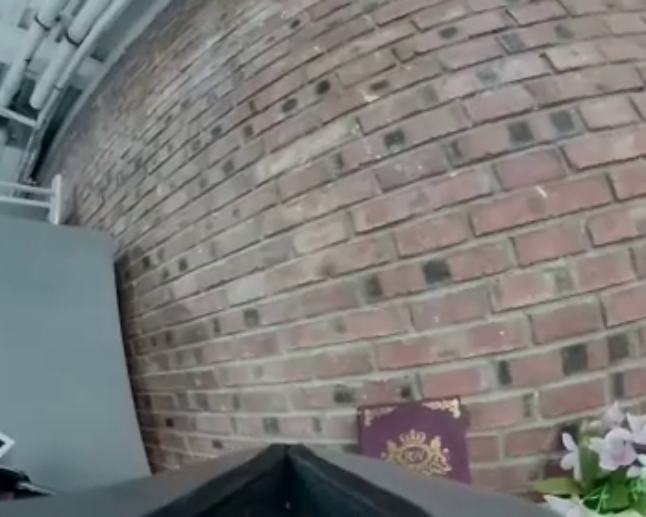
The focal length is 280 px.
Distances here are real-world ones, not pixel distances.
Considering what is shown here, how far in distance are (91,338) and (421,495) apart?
81.6cm

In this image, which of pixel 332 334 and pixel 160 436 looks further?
pixel 160 436

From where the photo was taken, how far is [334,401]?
1.525ft

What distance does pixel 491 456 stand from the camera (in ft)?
1.14

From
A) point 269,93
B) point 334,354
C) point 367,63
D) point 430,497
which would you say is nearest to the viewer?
point 430,497

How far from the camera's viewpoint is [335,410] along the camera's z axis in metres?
0.46

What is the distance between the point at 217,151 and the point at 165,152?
0.23 meters

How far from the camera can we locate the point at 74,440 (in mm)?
416

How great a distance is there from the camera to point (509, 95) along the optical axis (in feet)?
1.35

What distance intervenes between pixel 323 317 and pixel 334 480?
16.94 inches

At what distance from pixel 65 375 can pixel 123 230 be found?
0.51 meters

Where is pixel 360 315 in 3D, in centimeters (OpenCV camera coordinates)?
(6.4, 9.6, 47.0)

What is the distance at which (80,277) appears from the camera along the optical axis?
0.59 meters

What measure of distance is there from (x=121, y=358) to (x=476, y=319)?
0.84m

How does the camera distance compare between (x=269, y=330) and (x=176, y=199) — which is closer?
(x=269, y=330)

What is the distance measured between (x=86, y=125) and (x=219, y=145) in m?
1.13

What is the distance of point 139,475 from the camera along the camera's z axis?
0.52m

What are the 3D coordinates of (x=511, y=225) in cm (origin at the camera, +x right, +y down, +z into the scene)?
(28.4, -5.8, 39.5)

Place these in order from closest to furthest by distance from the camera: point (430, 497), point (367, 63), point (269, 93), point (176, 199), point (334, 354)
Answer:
point (430, 497), point (334, 354), point (367, 63), point (269, 93), point (176, 199)

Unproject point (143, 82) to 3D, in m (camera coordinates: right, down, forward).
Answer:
(-0.652, -0.704, 0.883)

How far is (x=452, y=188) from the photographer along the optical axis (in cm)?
43.8

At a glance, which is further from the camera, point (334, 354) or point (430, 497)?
point (334, 354)

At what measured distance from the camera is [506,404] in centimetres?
35.8
